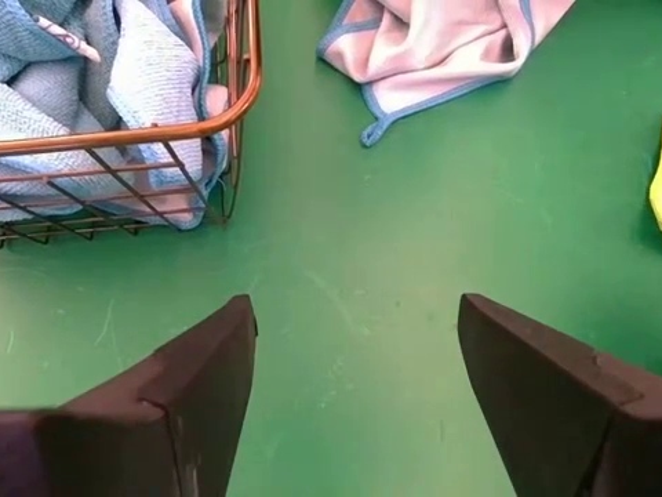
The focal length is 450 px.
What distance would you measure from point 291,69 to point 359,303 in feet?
0.54

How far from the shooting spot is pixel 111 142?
140mm

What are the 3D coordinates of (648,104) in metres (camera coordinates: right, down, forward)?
(0.206, -0.094, 0.295)

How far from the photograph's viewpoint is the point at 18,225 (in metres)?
0.24

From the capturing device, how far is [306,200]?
0.26 m

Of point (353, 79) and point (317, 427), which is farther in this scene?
point (353, 79)

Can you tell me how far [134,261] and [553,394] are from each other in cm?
23.1

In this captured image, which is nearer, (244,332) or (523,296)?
(244,332)

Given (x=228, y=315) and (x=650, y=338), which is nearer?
(x=228, y=315)

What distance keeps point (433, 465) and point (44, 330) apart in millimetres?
215

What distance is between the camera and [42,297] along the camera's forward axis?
0.24 meters

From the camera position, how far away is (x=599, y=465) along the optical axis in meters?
0.06

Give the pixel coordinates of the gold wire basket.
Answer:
(235, 97)

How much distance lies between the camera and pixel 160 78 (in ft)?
0.59

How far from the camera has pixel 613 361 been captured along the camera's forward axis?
7.2cm

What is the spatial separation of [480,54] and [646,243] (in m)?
0.15

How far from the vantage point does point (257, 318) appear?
9.44 inches

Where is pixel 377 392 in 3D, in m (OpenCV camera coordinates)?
(0.023, 0.074, 0.229)
